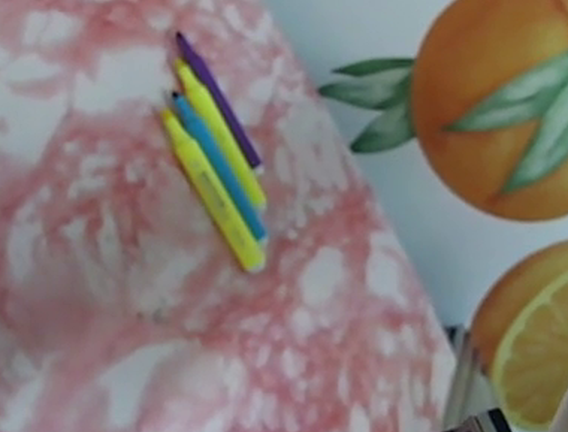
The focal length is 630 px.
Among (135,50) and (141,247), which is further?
(135,50)

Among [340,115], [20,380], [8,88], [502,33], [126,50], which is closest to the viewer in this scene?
[20,380]

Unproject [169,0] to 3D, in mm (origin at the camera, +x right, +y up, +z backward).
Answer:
(-87, 169, -474)

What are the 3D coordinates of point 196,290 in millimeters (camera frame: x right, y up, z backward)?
(-53, -46, -384)

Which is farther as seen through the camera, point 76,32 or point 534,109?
point 534,109

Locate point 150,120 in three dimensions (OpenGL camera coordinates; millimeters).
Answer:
(-86, 62, -403)

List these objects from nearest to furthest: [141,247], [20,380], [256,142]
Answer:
[20,380]
[141,247]
[256,142]

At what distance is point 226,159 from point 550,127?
38.6 centimetres

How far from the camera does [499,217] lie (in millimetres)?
693

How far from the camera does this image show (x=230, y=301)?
16.00 inches

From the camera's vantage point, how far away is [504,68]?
0.624 metres

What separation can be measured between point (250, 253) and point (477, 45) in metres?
0.363

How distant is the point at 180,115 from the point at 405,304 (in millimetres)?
329

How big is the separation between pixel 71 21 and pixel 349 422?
1.157 ft

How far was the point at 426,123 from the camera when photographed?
2.229 feet

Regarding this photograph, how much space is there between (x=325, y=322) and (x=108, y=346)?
22.1 cm

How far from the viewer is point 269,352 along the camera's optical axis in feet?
1.385

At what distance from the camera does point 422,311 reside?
66.6cm

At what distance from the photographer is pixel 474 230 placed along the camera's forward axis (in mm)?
711

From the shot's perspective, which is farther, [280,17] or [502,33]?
[280,17]

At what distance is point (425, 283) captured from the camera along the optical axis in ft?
2.487

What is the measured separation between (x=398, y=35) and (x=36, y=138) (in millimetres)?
445

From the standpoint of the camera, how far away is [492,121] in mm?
653
